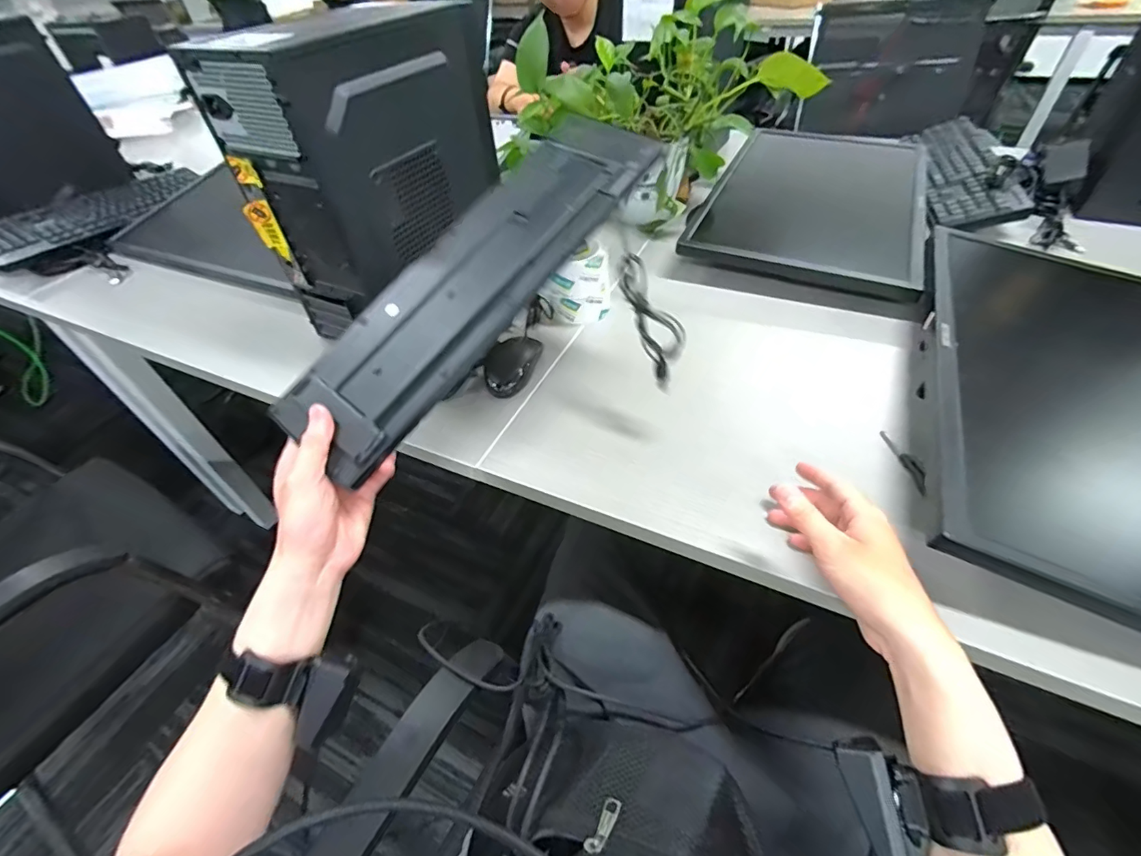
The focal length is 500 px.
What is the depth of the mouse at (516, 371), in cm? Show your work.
Edge pixels: (511, 337), (511, 397)
Actual size ~ 7.9 cm
Size in pixels = 397 - 337 = 60 px
Distance from the camera = focal length * actual size / size in pixels = 500 * 7.9 / 60 = 65.8 cm
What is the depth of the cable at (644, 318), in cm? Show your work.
Edge pixels: (621, 255), (670, 379)
Actual size ~ 13.4 cm
Size in pixels = sqrt((670 - 621)**2 + (379 - 255)**2) = 133 px
Distance from the camera = focal length * actual size / size in pixels = 500 * 13.4 / 133 = 50.4 cm
